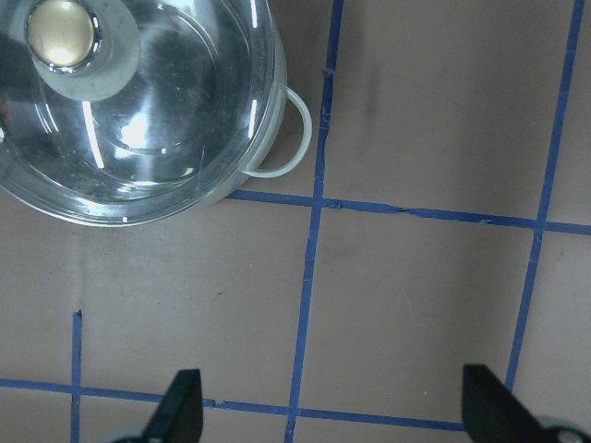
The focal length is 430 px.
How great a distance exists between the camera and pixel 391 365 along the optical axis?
0.473 metres

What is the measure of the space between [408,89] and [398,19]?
0.219ft

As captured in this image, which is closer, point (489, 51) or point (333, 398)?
point (489, 51)

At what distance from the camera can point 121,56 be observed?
0.856 ft

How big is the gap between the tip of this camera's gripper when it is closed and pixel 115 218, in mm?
222

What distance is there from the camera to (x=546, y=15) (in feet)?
1.370

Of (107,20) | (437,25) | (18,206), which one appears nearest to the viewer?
(107,20)

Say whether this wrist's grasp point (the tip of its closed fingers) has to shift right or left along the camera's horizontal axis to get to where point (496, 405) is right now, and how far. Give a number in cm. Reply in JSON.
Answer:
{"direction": "right", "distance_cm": 4.4}

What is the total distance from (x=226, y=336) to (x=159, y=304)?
0.265ft

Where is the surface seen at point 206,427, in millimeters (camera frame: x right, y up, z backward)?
(-103, -234, -486)

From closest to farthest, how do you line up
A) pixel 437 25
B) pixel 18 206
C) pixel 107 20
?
pixel 107 20, pixel 437 25, pixel 18 206

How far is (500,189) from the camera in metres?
0.444

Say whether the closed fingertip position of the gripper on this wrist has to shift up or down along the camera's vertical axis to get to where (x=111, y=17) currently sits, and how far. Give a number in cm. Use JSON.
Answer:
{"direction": "up", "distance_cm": 18.1}

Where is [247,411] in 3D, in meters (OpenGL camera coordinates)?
(-0.056, -0.213, -0.482)

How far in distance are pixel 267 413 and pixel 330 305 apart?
0.144 meters

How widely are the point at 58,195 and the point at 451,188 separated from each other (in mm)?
359

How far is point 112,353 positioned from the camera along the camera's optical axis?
472 mm

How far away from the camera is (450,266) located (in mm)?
456

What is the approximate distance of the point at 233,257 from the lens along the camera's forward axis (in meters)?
0.456

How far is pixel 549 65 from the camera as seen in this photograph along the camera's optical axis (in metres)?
0.425

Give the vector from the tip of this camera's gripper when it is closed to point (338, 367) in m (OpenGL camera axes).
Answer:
(0.033, -0.104, -0.313)

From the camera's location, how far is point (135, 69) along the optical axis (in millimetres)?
270

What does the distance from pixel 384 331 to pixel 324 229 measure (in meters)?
0.131

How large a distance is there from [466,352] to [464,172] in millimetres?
197

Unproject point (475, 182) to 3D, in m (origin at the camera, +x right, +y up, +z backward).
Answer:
(0.183, 0.041, -0.443)

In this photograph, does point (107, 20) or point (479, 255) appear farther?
point (479, 255)

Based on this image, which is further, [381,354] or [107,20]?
[381,354]
